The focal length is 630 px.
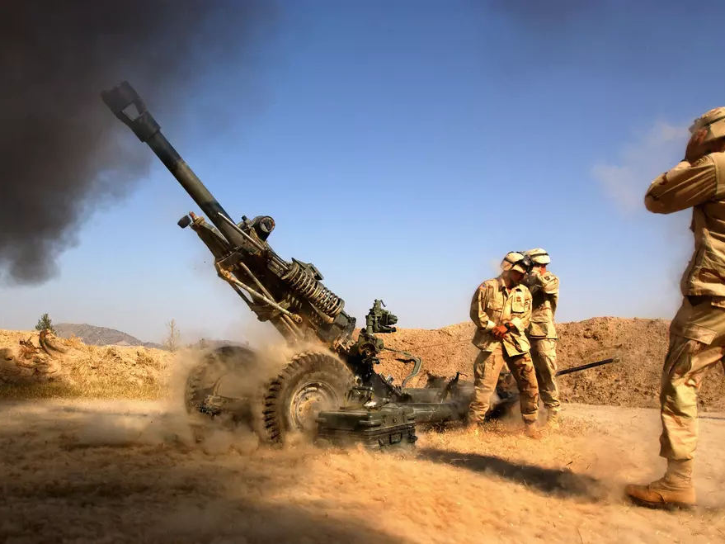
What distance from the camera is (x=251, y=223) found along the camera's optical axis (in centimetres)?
679

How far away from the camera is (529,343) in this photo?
7764 millimetres

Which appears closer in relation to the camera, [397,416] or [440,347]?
[397,416]

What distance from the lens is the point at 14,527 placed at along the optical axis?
9.04ft

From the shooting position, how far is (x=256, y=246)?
262 inches

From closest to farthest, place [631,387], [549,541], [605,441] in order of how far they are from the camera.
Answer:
[549,541] < [605,441] < [631,387]

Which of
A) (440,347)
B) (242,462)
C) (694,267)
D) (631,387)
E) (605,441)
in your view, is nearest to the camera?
(694,267)

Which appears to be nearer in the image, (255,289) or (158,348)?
(255,289)

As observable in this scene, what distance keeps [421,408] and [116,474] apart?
3454mm

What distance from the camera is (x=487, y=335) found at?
6890 millimetres

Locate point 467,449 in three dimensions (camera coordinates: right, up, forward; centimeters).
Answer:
(97, -164, 581)

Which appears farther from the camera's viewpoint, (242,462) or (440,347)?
(440,347)

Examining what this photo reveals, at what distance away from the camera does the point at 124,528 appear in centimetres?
281

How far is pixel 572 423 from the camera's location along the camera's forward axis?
26.7 ft

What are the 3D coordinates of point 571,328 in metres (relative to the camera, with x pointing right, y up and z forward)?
(5.10, -1.39, 15.33)

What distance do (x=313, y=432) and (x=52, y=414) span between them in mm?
4417

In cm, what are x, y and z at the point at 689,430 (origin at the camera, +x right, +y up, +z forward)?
(180, -87, 345)

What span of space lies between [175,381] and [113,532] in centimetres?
434

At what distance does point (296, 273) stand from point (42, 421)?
3542mm

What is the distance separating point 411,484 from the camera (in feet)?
12.8

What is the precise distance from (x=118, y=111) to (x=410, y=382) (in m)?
8.55

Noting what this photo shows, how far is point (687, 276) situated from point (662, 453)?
102 cm

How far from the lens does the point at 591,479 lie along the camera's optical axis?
4.28m
